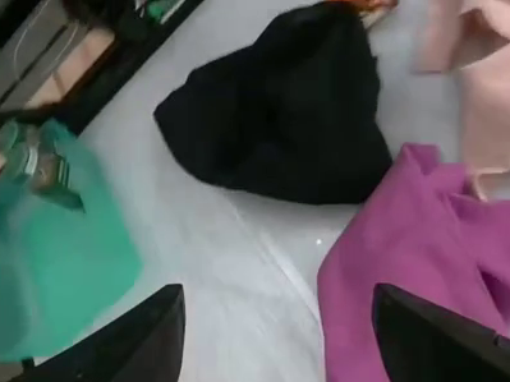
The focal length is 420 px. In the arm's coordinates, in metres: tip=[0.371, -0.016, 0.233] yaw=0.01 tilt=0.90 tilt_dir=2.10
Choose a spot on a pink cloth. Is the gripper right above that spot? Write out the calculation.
Pink cloth: pixel (471, 252)
Where the gripper would land: (433, 365)
Error right in the image ≈ 0.039 m
Error up in the image ≈ 0.070 m
Image right, in the arm's axes = (cos(yaw), sin(yaw)) = (cos(0.01), sin(0.01)) = (1.000, 0.010)
Image up, in the arm's axes = (-sin(yaw), cos(yaw)) = (-0.010, 1.000)
Move = error right * image right + error up * image up = 0.039 * (1.000, 0.010) + 0.070 * (-0.010, 1.000) = (0.038, 0.070) m
Target = tip + move = (0.371, -0.016) + (0.038, 0.070) = (0.409, 0.054) m
Length of the move = sqrt(0.038^2 + 0.070^2) = 0.080 m
Lined up (within 0.02 m)? 0.080 >= 0.02, so no
